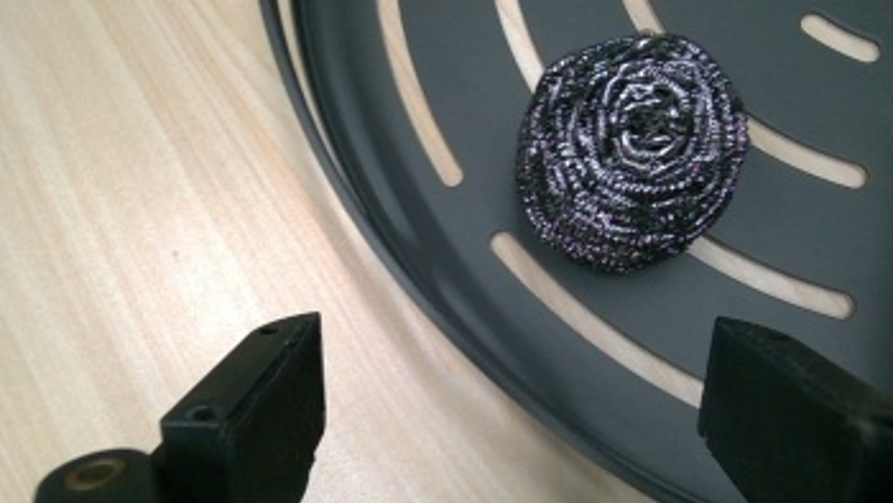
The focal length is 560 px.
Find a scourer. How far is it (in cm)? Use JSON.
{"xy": [631, 146], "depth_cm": 13.7}
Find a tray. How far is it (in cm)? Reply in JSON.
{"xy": [812, 218], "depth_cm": 16.7}
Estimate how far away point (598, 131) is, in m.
0.138
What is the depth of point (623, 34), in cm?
18.1
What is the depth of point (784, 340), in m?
0.085
